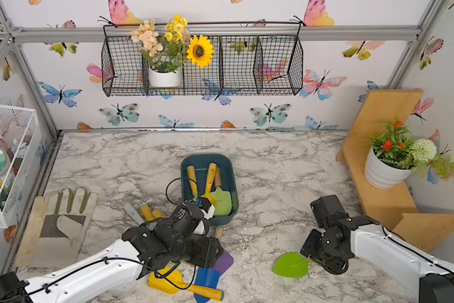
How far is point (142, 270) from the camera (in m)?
0.567
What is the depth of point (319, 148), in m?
1.190
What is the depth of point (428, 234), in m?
0.807
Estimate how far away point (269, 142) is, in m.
1.203
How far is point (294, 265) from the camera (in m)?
0.913
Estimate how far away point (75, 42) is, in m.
0.999
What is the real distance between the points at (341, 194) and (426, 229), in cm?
28.4
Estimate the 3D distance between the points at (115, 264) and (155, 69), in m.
0.606
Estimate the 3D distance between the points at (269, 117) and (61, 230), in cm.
81.0
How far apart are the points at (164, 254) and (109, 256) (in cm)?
10.5
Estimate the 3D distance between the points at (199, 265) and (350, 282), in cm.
45.1
